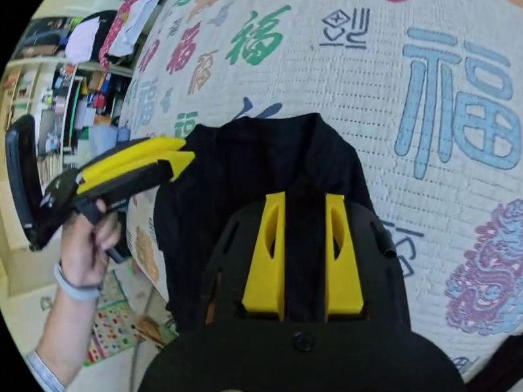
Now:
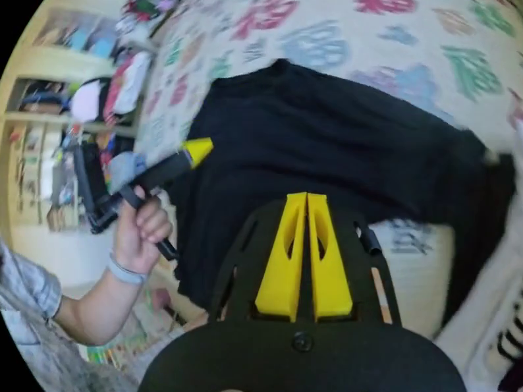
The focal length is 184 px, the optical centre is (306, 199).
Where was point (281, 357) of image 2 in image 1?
on the gripper
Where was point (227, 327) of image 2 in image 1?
on the gripper
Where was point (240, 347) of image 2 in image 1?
on the gripper
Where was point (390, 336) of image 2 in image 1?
on the gripper
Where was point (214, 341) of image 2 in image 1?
on the gripper
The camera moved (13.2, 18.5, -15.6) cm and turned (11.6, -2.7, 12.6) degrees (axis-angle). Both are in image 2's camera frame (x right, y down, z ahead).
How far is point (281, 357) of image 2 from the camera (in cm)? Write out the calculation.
Match in image 1: it moves with the camera, so can't triangulate
Depth by eye: about 4.0 cm
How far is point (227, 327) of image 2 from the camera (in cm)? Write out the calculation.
Match in image 1: it moves with the camera, so can't triangulate
Depth by eye: about 4.7 cm
